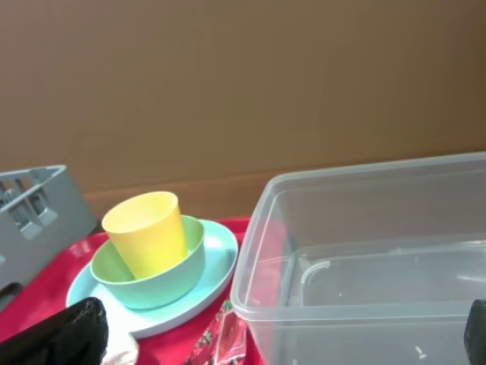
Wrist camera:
Prompt: What's the approach distance from the fingertips to the plate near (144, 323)?
A. 19 cm
B. 28 cm
Response: A

Prompt: How far does the hand have to reach forward to get level with the yellow cup?
A. 25 cm
B. 12 cm
Response: A

Prompt: To point the jaws dead-on at the plate, how much should they move horizontally and vertically in the gripper frame?
A. right 13 cm; up 20 cm
B. left 13 cm; up 20 cm
C. left 13 cm; down 20 cm
D. right 13 cm; down 20 cm
Response: C

Prompt: In which direction and by how much should the end effector translate sideways to align with the red tray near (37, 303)?
A. left 27 cm
B. right 27 cm
Response: A

Prompt: Is the yellow cup on the gripper's right or left side?
A. left
B. right
Response: A

